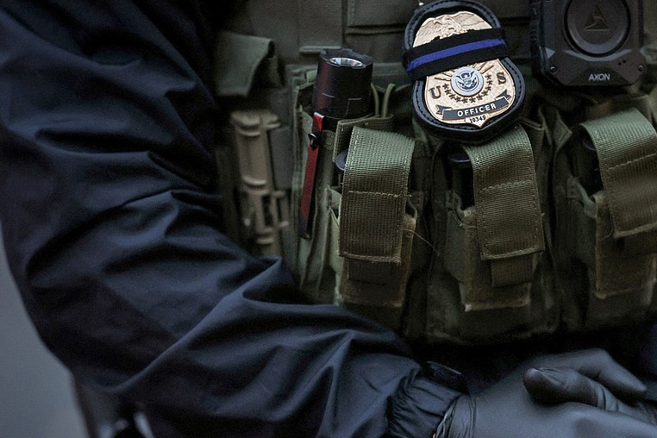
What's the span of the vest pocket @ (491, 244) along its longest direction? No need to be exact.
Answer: roughly 119 millimeters
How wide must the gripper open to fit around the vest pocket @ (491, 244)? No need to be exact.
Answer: roughly 63 millimeters
